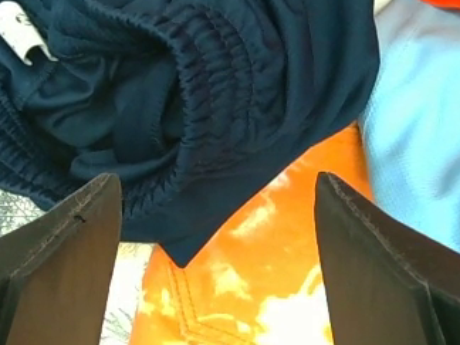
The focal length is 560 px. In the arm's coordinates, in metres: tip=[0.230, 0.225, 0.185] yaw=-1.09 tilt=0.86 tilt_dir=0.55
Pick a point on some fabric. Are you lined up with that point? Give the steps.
Fabric: pixel (210, 37)
Spot straight below the gripper: (234, 161)
Gap right in the image ≈ -0.007 m
Gap up in the image ≈ 0.047 m
Image right, in the arm's axes = (cos(yaw), sin(yaw)) = (cos(-1.09), sin(-1.09)) = (0.462, -0.887)
Image up, in the arm's axes = (-sin(yaw), cos(yaw)) = (0.887, 0.462)
Move = gap right · image right + gap up · image up = -0.007 · (0.462, -0.887) + 0.047 · (0.887, 0.462) = (0.038, 0.028) m
New position = tip + move = (0.230, 0.225) + (0.038, 0.028) = (0.268, 0.253) m
Distance to move = √(0.038² + 0.028²) = 0.047 m
Lined up (within 0.02 m)? 0.047 ≥ 0.02, so no
